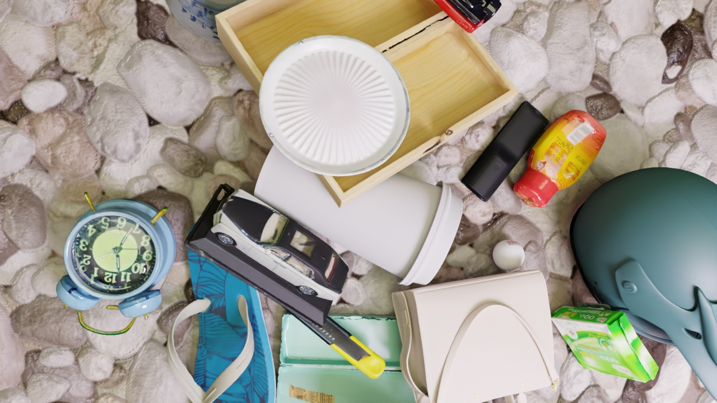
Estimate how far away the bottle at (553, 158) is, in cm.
67.3
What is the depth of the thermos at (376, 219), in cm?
60.5
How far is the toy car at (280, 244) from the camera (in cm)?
58.1
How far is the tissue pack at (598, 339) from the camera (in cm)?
66.3
